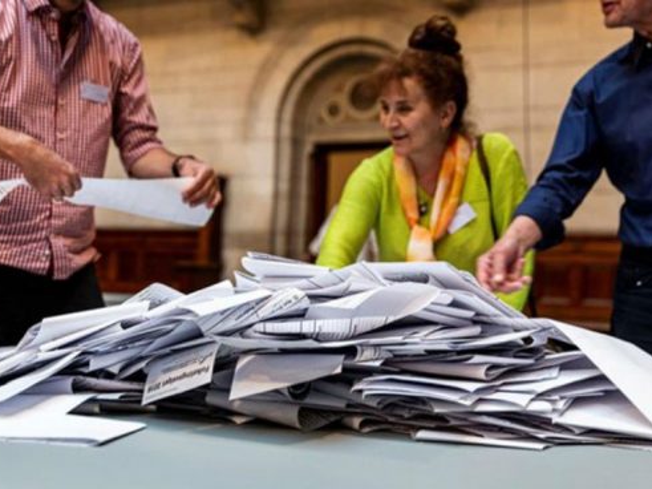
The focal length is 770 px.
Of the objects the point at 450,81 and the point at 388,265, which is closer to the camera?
the point at 388,265

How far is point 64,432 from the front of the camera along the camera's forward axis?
58 centimetres

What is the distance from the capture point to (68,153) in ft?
4.80

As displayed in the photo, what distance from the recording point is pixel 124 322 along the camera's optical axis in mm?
692

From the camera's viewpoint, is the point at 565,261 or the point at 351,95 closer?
the point at 565,261

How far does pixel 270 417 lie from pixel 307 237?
633cm

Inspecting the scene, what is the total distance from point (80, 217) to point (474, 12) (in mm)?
5081

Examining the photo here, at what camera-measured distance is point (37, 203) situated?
1.45m

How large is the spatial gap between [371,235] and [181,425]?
1300mm

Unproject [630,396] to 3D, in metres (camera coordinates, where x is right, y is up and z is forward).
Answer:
(0.23, -0.11, 0.57)

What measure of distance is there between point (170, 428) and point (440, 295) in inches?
9.6

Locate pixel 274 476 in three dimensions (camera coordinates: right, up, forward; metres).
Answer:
(-0.03, -0.15, 0.49)

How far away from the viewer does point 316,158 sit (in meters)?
6.97

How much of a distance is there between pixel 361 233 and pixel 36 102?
27.7 inches

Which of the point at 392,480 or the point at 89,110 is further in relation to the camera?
the point at 89,110

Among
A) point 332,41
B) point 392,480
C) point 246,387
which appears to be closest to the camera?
point 392,480

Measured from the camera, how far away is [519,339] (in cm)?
64

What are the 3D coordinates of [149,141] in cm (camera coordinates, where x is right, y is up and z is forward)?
(-36, 21, 158)

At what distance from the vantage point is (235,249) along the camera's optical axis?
6723 mm

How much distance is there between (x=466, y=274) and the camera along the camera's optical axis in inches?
26.0

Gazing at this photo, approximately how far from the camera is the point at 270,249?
22.0 feet

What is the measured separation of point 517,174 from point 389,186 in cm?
30

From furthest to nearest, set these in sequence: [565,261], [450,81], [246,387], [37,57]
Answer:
[565,261]
[450,81]
[37,57]
[246,387]
